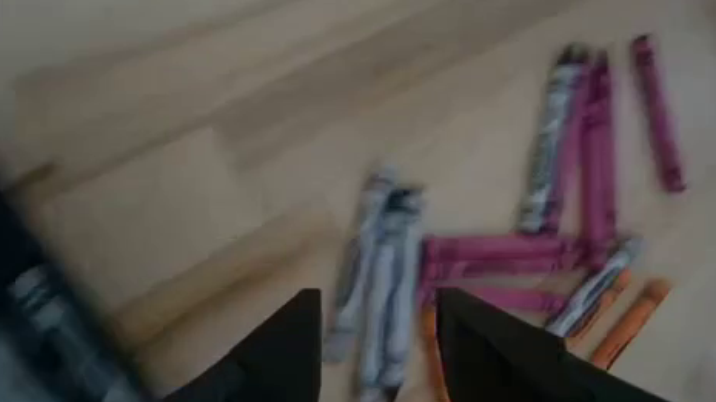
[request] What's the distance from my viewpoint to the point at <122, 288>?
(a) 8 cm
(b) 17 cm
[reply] b
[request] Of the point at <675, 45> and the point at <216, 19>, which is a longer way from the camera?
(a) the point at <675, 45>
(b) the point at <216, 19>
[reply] a
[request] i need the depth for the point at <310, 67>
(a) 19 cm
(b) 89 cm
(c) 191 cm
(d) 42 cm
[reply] a
